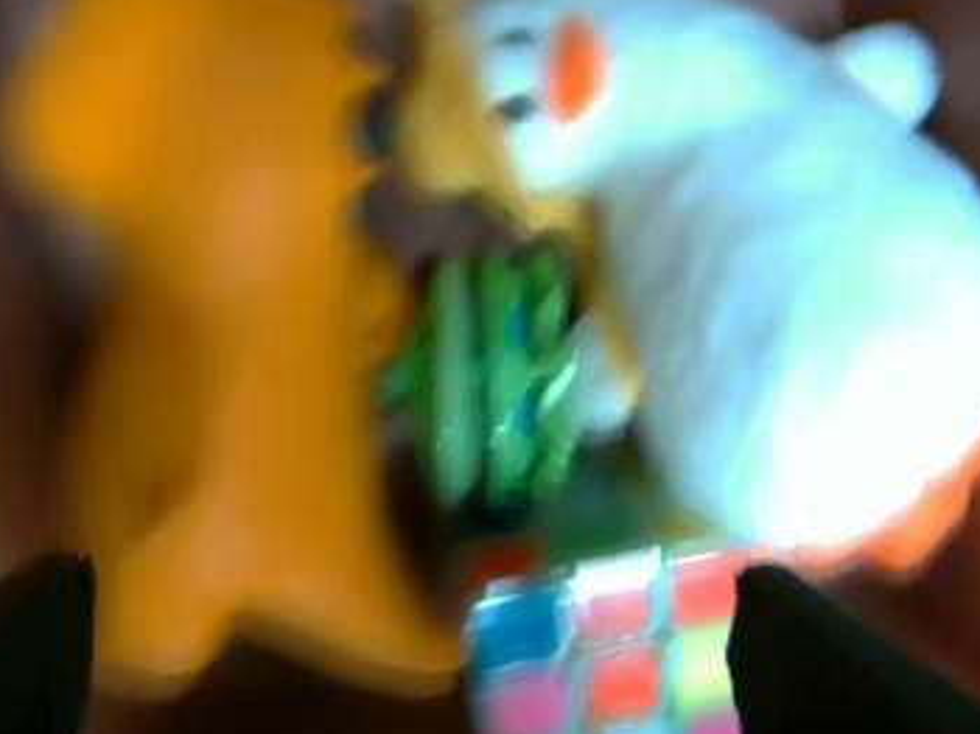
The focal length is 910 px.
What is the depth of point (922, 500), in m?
0.167
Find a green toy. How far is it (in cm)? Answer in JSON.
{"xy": [480, 371], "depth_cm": 17.3}
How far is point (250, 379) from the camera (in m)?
0.155
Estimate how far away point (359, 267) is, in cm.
17.2
